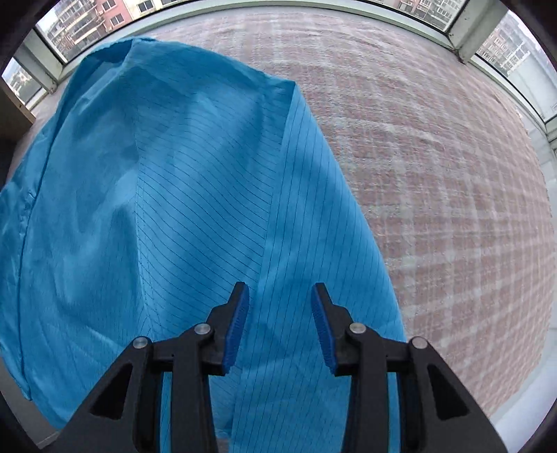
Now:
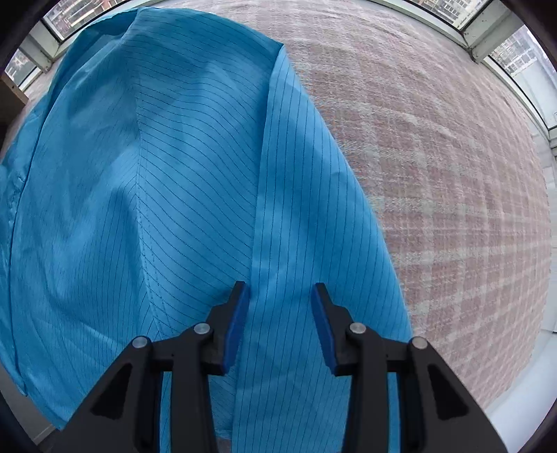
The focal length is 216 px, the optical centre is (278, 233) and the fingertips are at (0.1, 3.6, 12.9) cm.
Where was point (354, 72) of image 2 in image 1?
[331, 88]
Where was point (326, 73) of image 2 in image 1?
[304, 92]
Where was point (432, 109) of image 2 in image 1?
[412, 116]
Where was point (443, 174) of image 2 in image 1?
[424, 179]
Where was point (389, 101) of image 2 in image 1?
[366, 112]
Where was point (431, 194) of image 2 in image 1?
[411, 200]
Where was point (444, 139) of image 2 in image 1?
[425, 144]
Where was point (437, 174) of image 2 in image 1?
[417, 180]
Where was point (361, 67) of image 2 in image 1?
[338, 82]
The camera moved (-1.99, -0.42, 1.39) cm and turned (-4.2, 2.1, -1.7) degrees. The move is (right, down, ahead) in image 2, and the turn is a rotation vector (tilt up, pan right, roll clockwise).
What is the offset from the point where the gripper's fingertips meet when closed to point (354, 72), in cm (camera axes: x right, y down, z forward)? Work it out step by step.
In image 1: (331, 88)
Lens distortion: too large to triangulate
Depth ≈ 14.7 cm
Right of the camera ≈ 6.9 cm
Down from the camera ≈ -14.7 cm
Offset = (right, down, depth) − fingertips = (6.9, -14.7, 14.7) − (0.1, 3.6, 12.9) = (6.8, -18.3, 1.8) cm
Is that point where the fingertips would close? no
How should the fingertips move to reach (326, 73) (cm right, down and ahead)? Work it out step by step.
In image 1: (304, 92)
Lens distortion: too large to triangulate
Depth ≈ 14.5 cm
Right of the camera ≈ 4.1 cm
Down from the camera ≈ -13.8 cm
Offset = (right, down, depth) − fingertips = (4.1, -13.8, 14.5) − (0.1, 3.6, 12.9) = (4.0, -17.4, 1.6) cm
Is that point where the fingertips would close? no
